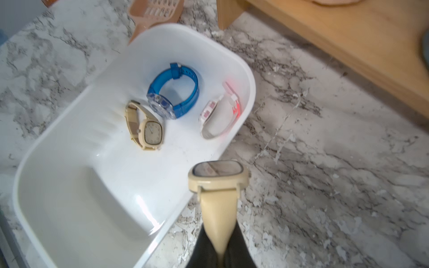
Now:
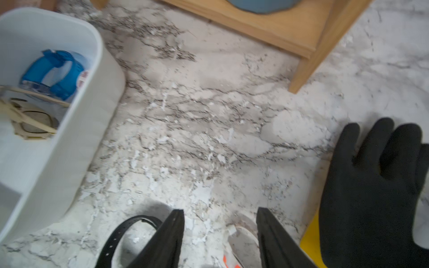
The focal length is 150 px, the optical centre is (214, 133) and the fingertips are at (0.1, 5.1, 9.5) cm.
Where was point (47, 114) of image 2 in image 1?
[160, 124]
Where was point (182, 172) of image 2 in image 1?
[288, 249]
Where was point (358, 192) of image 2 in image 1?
out of view
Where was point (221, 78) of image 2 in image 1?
[351, 148]
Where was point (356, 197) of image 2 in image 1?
out of view
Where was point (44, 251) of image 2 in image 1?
out of view
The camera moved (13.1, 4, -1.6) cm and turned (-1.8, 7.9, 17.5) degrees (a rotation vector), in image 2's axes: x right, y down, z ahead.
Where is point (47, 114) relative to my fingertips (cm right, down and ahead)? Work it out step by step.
Same point in image 1: (160, 124)
Lens distortion: small
Corrected for the turn = (160, 124) rotated by (1.8, -7.9, -17.5) degrees = (135, 140)
Parallax in x = 135 - 47 = 88 px
Pixels from centre = 135 - 214 = -79 px
Depth = (focal length * move right - pixels from centre * move ahead) / parallax = (150 * 13.1 - (-79) * (-1.6)) / 88 = (1965 - 126.4) / 88 = 1838.6 / 88 = 20.9 cm
Right of the camera ~ -23.3 cm
Down from the camera ~ -2.4 cm
From the fingertips = (right, down, depth) - fingertips = (-23.3, -2.4, 20.9) - (0.1, 5.1, 9.5) = (-23.4, -7.5, 11.4) cm
If I closed now, would that point be between the fingertips? no
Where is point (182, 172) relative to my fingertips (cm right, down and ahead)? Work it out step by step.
Same point in image 1: (288, 249)
Lens distortion: small
Corrected for the turn = (288, 249) rotated by (1.8, -7.9, -17.5) degrees = (290, 212)
Parallax in x = 290 - 182 = 108 px
Pixels from centre = 290 - 214 = 76 px
Depth = (focal length * move right - pixels from centre * move ahead) / parallax = (150 * 13.1 - 76 * (-1.6)) / 108 = (1965 - (-121.6)) / 108 = 2086.6 / 108 = 19.3 cm
Right of the camera ~ -4.2 cm
Down from the camera ~ 4.7 cm
From the fingertips = (right, down, depth) - fingertips = (-4.2, 4.7, 19.3) - (0.1, 5.1, 9.5) = (-4.3, -0.4, 9.8) cm
If I closed now, would that point be between the fingertips? no
